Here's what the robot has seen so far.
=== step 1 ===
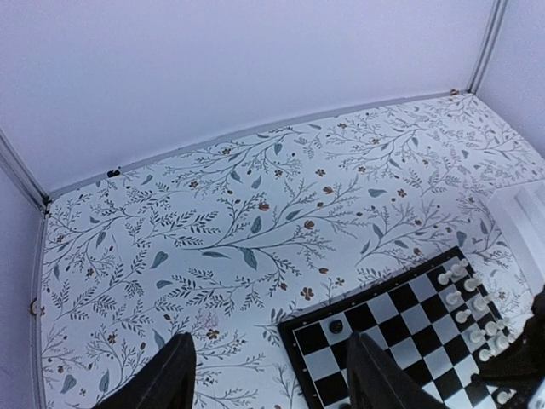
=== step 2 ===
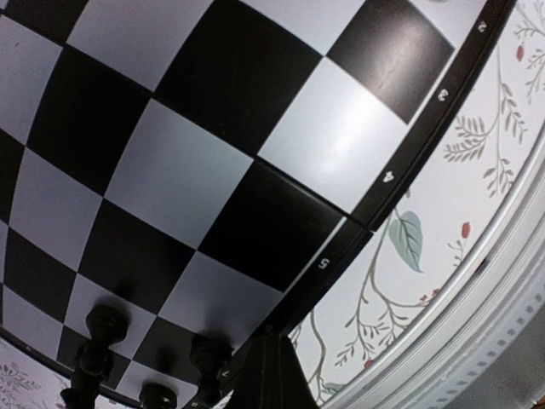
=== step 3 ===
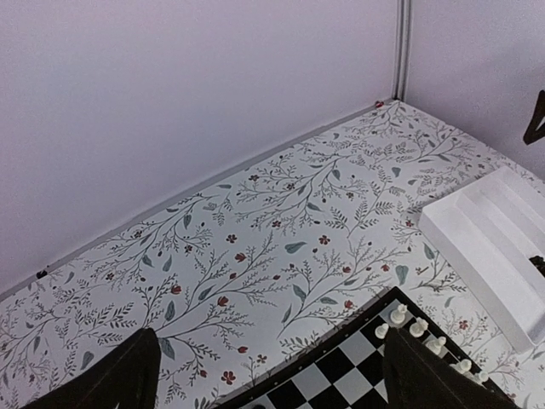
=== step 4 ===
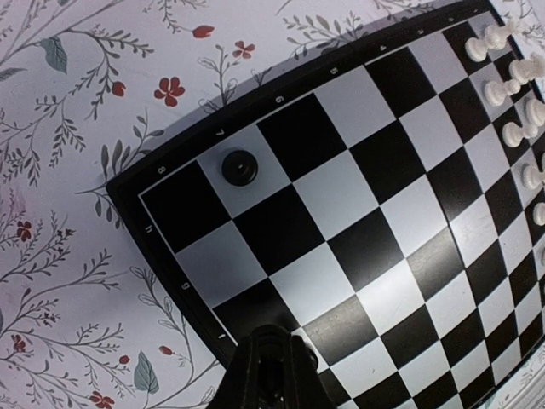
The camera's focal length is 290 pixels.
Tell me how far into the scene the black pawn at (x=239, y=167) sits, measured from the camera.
0.127 meters.
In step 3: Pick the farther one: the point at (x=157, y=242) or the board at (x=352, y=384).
The point at (x=157, y=242).
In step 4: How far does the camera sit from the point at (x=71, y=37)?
0.134 meters.
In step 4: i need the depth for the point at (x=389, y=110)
0.133 meters.
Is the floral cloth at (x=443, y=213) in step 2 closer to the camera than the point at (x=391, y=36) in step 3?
Yep.
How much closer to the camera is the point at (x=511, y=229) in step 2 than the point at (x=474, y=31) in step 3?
0.366 meters.
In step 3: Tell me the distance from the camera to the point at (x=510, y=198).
0.411 meters.
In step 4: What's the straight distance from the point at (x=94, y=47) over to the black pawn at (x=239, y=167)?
0.121 meters.
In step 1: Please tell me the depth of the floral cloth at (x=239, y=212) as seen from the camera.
0.436 meters.
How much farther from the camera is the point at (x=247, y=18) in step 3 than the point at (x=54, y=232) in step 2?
0.358 meters.
